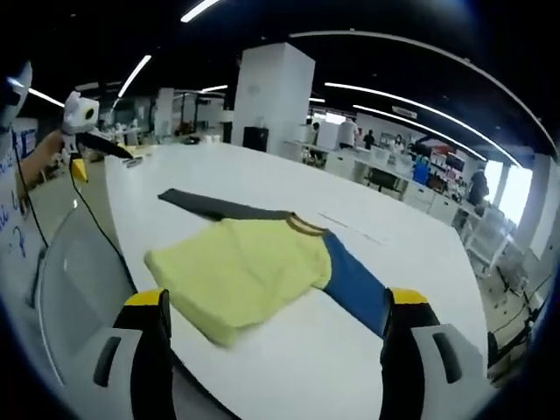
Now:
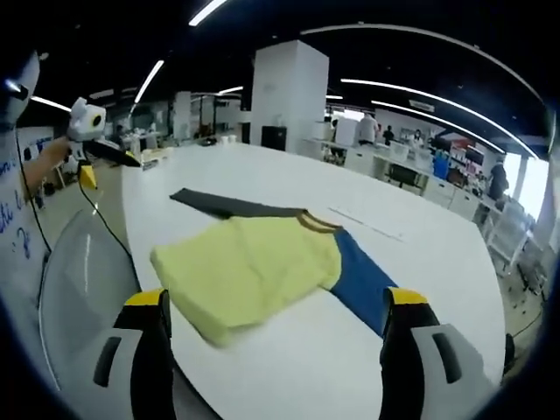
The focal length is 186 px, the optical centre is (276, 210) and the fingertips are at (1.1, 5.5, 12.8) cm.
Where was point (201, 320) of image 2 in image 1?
[203, 321]
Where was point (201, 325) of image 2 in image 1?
[204, 326]
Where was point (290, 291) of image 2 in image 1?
[287, 292]
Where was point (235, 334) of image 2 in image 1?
[238, 334]
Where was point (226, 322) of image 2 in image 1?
[228, 322]
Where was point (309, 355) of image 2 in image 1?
[310, 352]
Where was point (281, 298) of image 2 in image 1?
[279, 299]
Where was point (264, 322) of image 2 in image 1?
[264, 322]
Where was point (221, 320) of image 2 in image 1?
[224, 321]
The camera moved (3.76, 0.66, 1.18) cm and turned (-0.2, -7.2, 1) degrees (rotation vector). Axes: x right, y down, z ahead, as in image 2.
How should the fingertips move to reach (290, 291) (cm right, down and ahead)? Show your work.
Same point in image 1: (287, 292)
Lens distortion: small
With the camera's turn undone = (287, 292) rotated by (0.2, 7.2, -1) degrees = (312, 292)
Disparity in x = 312 − 290 = 22 px
Pixels from centre = 312 − 276 = 36 px
Depth = (focal length × move right − pixels from centre × move ahead) / disparity = (186 × 3.76 − 36 × 1.18) / 22 = (699.36 − 42.48) / 22 = 656.88 / 22 = 29.9 cm
Right of the camera ≈ 2.5 cm
Down from the camera ≈ 14.0 cm
Offset = (right, down, depth) − fingertips = (2.5, 14.0, 29.9) − (1.1, 5.5, 12.8) = (1.4, 8.5, 17.1) cm
Between the fingers? no
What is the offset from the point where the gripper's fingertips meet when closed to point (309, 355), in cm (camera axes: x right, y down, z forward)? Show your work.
Same point in image 1: (310, 352)
Lens distortion: too large to triangulate
Estimated depth ≈ 19.9 cm
Right of the camera ≈ 4.6 cm
Down from the camera ≈ 20.4 cm
Offset = (right, down, depth) − fingertips = (4.6, 20.4, 19.9) − (1.1, 5.5, 12.8) = (3.5, 14.9, 7.1) cm
Between the fingers? no
